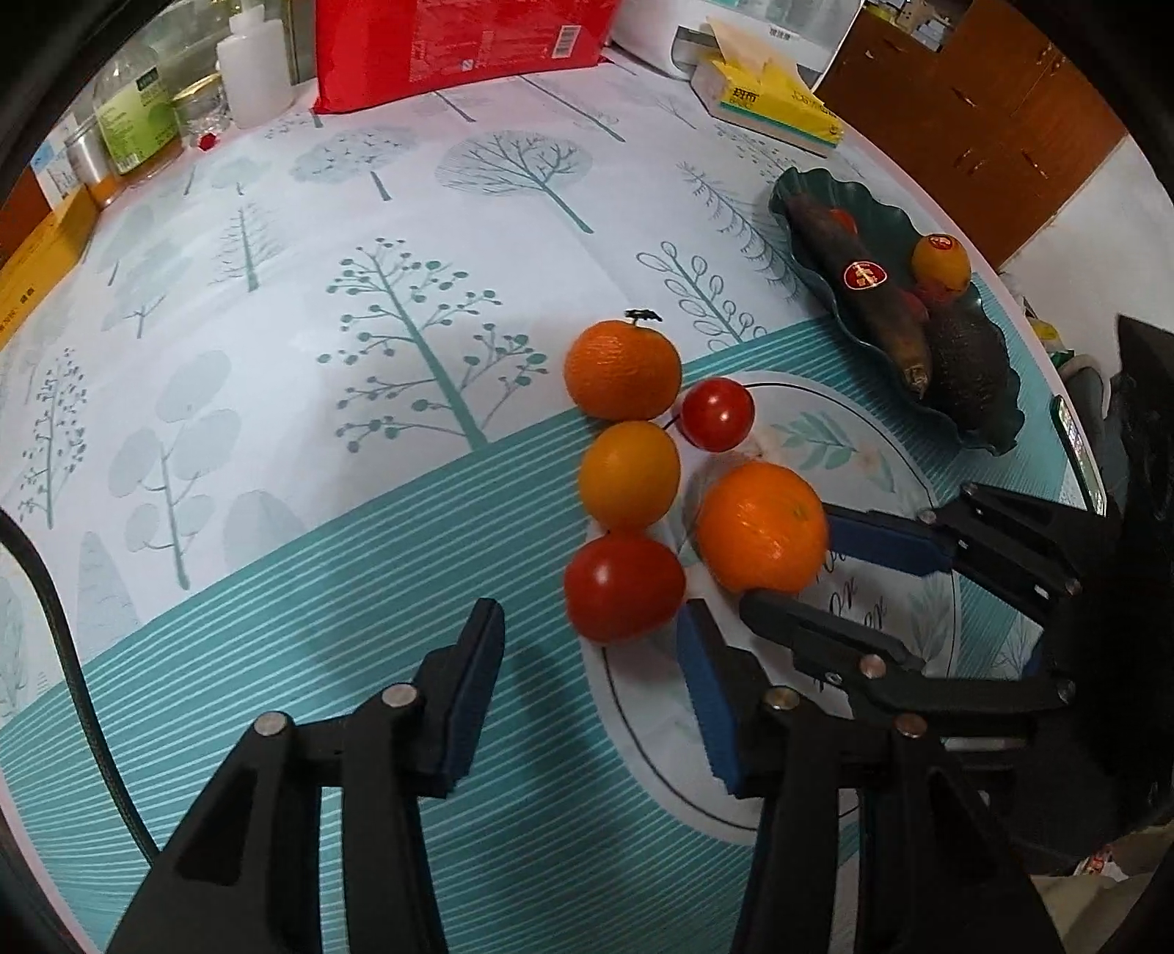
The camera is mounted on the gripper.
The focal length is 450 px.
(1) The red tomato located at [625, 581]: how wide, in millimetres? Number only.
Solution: 35
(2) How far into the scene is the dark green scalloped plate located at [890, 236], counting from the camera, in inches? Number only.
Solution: 10.1
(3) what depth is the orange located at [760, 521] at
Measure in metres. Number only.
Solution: 0.125
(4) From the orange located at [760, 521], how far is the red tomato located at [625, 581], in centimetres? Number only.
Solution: 4.4
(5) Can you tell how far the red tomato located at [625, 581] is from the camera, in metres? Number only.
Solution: 0.121
